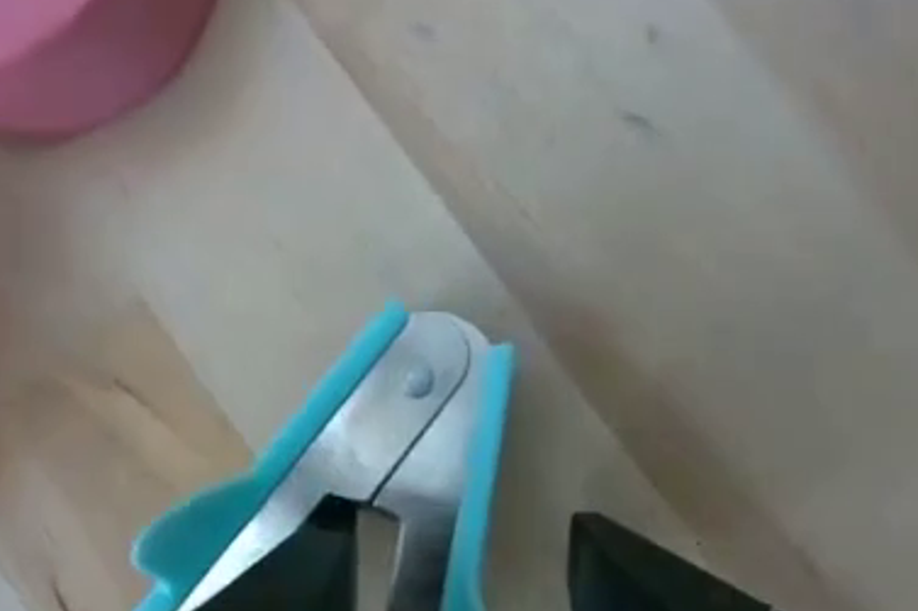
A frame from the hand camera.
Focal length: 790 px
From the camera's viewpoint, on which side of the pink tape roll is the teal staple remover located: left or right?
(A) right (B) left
A
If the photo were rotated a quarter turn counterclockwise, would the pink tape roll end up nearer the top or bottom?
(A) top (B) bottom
B
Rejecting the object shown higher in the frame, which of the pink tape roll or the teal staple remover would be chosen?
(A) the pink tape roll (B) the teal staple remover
B
